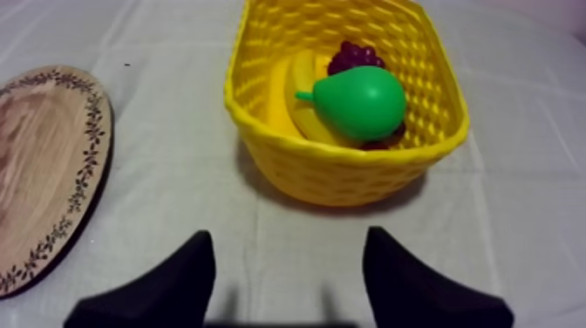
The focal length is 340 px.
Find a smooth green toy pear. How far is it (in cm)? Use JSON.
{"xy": [362, 100], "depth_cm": 26.5}
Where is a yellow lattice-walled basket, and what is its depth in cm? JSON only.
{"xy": [349, 179], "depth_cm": 23.0}
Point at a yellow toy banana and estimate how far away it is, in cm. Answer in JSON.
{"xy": [289, 92], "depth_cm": 33.5}
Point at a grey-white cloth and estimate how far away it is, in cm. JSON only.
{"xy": [523, 217], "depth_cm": 30.5}
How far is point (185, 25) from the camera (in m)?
0.411
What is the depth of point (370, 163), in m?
0.205
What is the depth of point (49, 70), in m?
0.344
